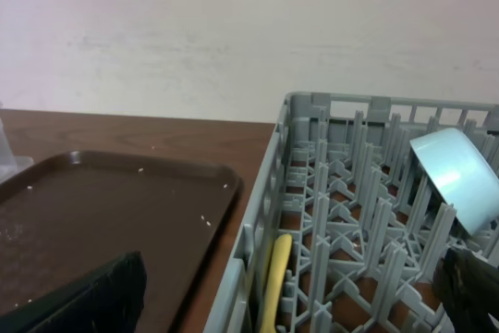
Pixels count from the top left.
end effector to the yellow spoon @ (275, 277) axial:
4.9in.
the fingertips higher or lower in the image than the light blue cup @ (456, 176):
Lower.
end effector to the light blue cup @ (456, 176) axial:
7.1in.
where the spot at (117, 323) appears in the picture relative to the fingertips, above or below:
Below.
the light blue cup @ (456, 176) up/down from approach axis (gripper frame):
Down 2.1in.
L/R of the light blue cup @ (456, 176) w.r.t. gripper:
Right.
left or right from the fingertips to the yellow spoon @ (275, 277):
Left.
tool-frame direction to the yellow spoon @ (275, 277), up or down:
Down.
